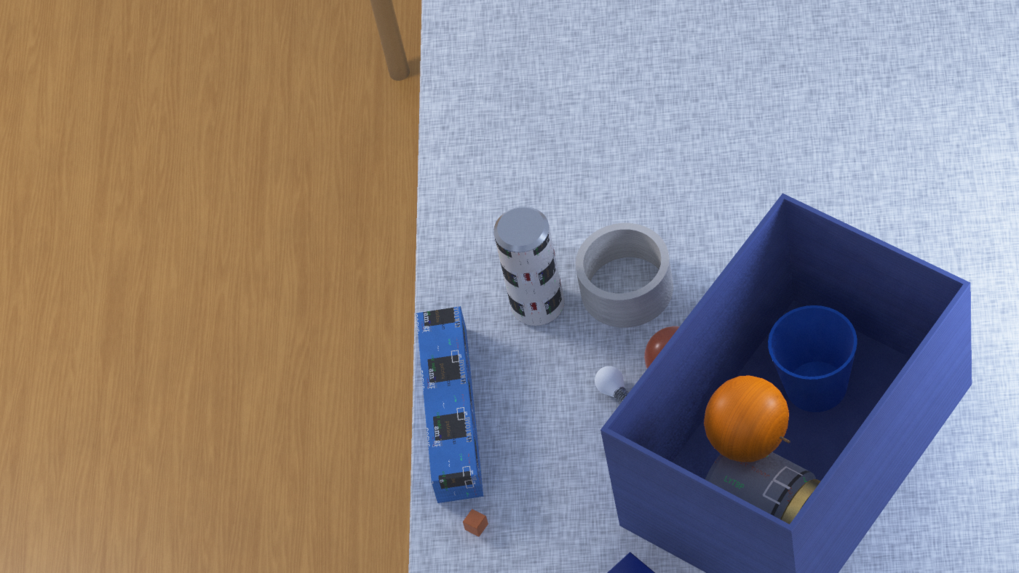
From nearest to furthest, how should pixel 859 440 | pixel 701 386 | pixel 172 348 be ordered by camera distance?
pixel 859 440 < pixel 701 386 < pixel 172 348

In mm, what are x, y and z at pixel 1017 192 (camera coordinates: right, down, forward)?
(499, -93, 3001)

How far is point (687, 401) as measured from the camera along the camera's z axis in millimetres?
2840

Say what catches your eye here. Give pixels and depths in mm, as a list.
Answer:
- bulb [611,382]: 2908 mm

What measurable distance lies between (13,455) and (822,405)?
1.330 metres

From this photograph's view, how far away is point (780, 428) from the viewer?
2.730m

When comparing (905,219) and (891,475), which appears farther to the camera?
(905,219)

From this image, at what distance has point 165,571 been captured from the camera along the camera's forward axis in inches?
145.79

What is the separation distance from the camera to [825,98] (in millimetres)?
3098

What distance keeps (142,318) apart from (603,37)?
38.69 inches

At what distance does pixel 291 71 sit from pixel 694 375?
1.430 meters

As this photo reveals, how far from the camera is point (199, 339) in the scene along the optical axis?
3892mm

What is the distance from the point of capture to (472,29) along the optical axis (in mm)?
3211

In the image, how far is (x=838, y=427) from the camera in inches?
113.05

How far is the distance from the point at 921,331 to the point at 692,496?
0.311m

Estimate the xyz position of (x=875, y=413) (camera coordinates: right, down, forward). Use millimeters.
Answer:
(321, 111, 2679)

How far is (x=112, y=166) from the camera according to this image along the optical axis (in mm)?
4073
